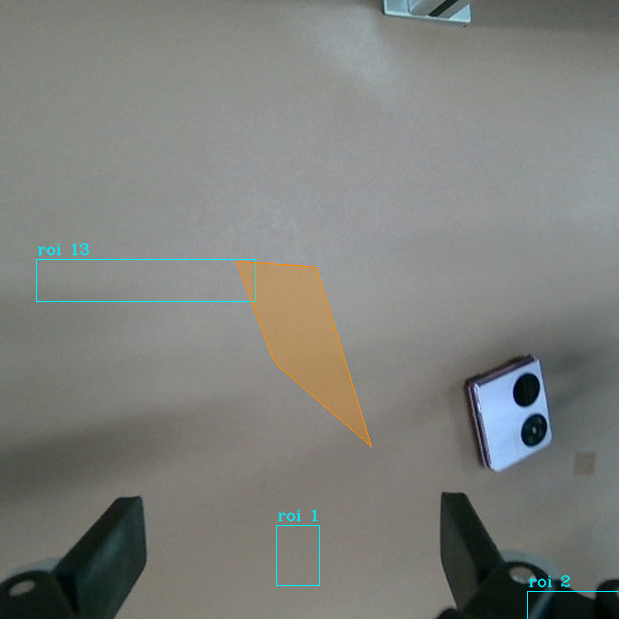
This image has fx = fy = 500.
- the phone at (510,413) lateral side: Right
